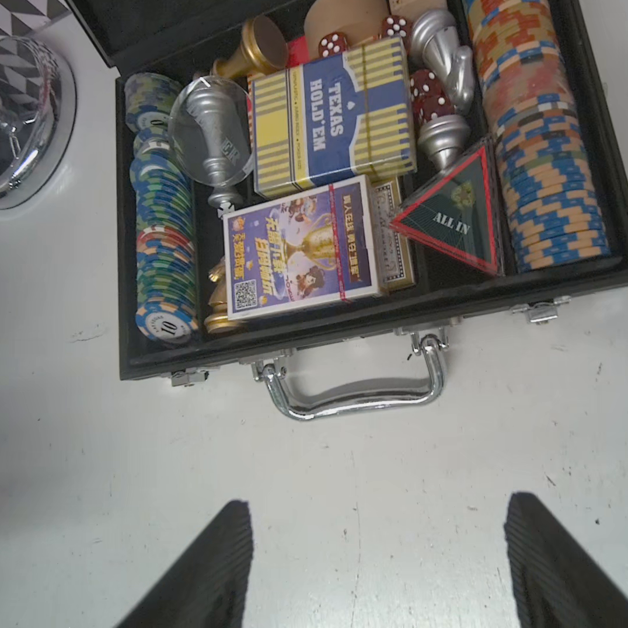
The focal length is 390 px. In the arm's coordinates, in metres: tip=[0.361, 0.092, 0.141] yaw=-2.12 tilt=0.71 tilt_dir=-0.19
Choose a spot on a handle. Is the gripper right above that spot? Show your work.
Handle: at (353, 401)
Going straight down, the gripper lands at: (413, 436)
Error right in the picture ≈ -0.031 m
Error up in the picture ≈ 0.016 m
Picture right, in the arm's axes = (cos(yaw), sin(yaw)) = (cos(-2.12), sin(-2.12)) = (-0.522, -0.853)
Picture up, in the arm's axes = (-sin(yaw), cos(yaw)) = (0.853, -0.522)
Move = error right × picture right + error up × picture up = -0.031 × (-0.522, -0.853) + 0.016 × (0.853, -0.522) = (0.030, 0.018) m
Goal = tip + move = (0.361, 0.092) + (0.030, 0.018) = (0.391, 0.110) m
Distance to move = √(0.030² + 0.018²) = 0.035 m
Lined up (within 0.02 m)? 0.035 ≥ 0.02, so no
